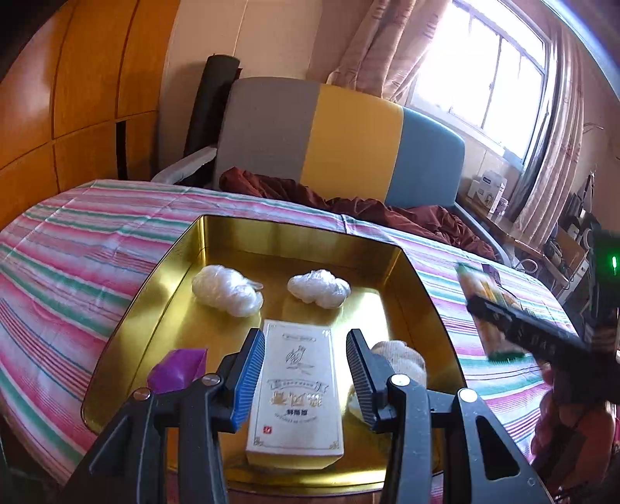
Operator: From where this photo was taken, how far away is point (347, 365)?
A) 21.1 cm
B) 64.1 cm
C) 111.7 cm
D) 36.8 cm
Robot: A
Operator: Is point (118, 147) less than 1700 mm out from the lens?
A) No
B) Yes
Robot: B
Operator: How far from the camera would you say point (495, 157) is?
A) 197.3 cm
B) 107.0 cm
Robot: B
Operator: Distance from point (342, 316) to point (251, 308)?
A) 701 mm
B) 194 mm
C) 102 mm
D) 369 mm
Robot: C
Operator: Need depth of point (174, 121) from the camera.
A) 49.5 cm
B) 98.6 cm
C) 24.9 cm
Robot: B
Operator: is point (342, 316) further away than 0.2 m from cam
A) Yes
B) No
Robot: A
